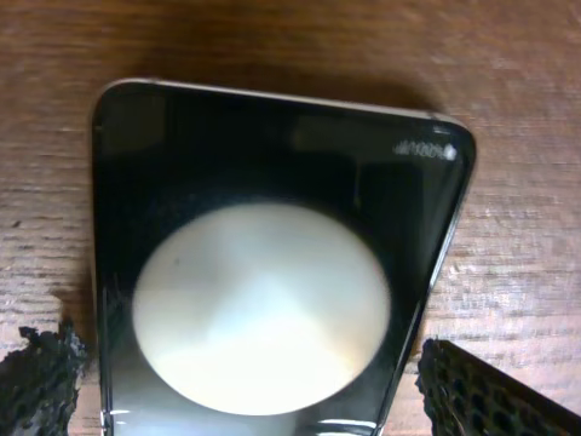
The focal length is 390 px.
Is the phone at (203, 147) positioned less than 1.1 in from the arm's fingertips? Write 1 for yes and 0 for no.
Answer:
0
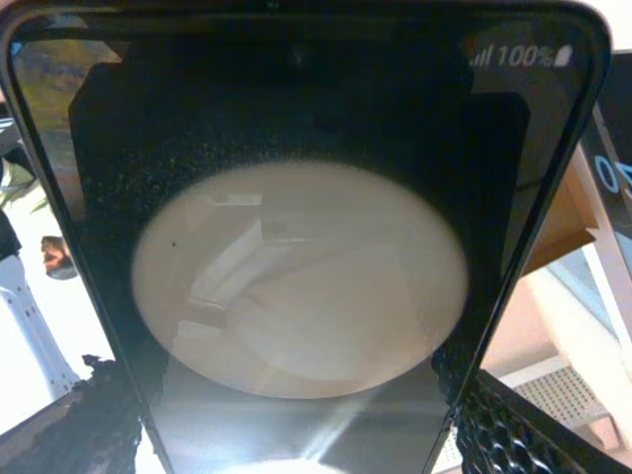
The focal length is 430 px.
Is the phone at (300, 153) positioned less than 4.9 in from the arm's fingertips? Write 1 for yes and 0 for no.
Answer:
1
